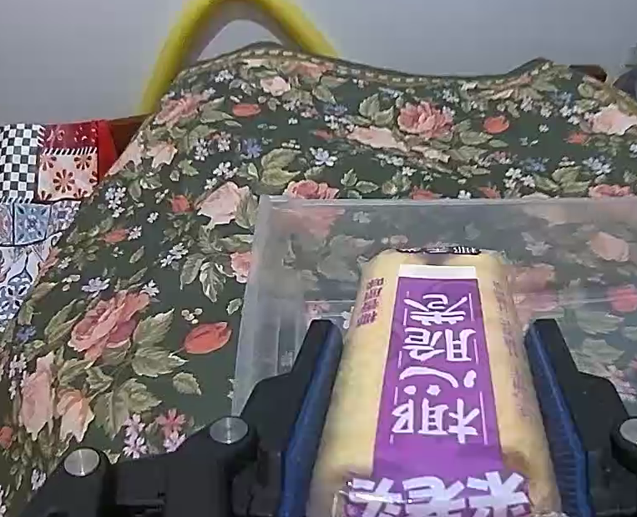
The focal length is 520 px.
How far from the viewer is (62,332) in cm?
32.0

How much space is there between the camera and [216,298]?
320 mm

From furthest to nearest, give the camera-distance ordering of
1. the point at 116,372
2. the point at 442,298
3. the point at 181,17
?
the point at 181,17
the point at 116,372
the point at 442,298

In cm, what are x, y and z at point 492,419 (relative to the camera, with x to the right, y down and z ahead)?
(3.0, 3.0, 8.7)

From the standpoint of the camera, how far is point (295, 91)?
1.756 feet

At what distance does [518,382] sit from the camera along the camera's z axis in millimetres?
96

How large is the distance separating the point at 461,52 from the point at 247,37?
23.99 inches

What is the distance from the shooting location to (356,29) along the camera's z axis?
128.5 cm

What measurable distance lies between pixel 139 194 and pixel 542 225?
1.103ft

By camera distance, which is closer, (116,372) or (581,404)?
(581,404)

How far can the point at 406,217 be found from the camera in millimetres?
253

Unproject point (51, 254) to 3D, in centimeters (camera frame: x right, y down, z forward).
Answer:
(-24.5, 0.3, 42.2)

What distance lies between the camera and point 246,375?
185 mm

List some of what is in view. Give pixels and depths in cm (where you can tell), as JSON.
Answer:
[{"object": "roll", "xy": [432, 381], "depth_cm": 9.8}, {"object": "bed", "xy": [102, 298], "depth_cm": 34.0}, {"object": "clear bin", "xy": [285, 248]}]

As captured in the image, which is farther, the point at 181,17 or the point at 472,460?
the point at 181,17

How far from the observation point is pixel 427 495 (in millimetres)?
75

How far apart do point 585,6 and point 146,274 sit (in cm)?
147.9

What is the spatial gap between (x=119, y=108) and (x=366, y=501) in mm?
1512
